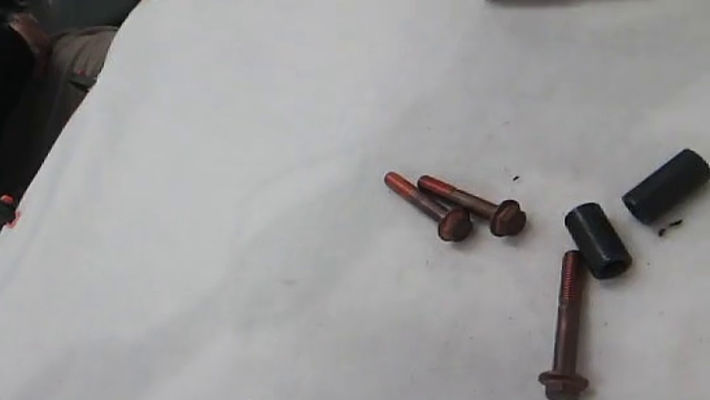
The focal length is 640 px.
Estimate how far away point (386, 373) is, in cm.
35.4
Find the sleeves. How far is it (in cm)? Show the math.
Pixel: (596, 239)
Endpoints: (578, 205), (616, 276)
Apparent size = sqrt((616 - 578)^2 + (276 - 205)^2) = 81 px
Physical size ≈ 3.8 cm
Distance from the camera = focal length * physical size / apparent size = 640 * 3.8 / 81 = 30.0 cm
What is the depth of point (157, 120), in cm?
60.3
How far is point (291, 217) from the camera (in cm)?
44.7
